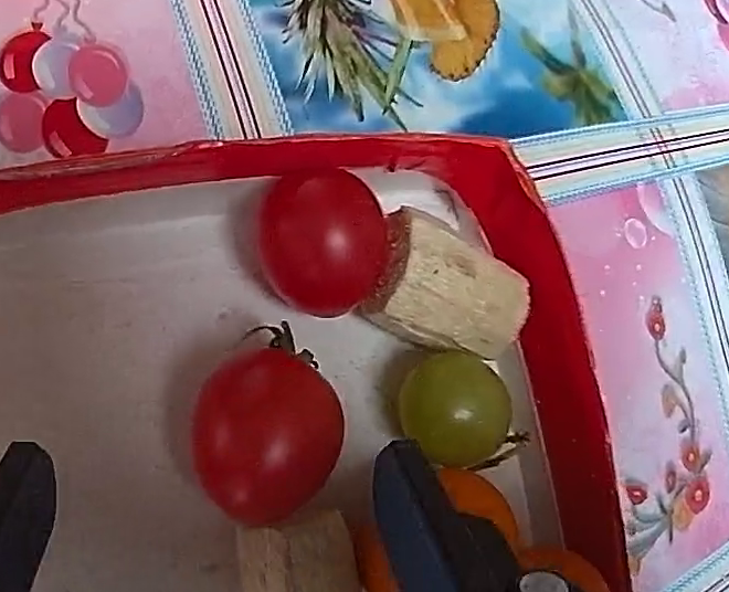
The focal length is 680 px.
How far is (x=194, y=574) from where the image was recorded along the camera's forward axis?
0.138m

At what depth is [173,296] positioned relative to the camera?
0.152 meters

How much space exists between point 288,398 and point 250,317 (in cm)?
3.3

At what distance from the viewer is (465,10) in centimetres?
21.3

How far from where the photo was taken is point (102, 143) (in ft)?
0.532

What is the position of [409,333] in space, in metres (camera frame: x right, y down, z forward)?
(0.010, 0.008, 0.156)

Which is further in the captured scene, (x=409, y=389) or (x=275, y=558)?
(x=409, y=389)

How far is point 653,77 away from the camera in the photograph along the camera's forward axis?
23.8 cm

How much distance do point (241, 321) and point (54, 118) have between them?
0.239ft

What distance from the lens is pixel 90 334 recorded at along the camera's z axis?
14.2 centimetres

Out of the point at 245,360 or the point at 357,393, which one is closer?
the point at 245,360

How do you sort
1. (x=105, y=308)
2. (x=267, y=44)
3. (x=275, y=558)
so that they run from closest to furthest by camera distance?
(x=275, y=558) < (x=105, y=308) < (x=267, y=44)

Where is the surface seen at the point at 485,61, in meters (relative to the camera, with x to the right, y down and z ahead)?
(0.041, -0.074, 0.209)

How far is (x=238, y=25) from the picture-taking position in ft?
0.604

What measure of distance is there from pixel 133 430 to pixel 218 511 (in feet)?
0.087

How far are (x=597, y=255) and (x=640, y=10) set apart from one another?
11.8 cm

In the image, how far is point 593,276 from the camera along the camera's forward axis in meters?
0.203

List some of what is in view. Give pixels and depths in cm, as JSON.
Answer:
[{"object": "stemmed red tomato", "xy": [268, 433], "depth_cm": 12.7}, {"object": "green fruit", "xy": [455, 405], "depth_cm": 14.9}]
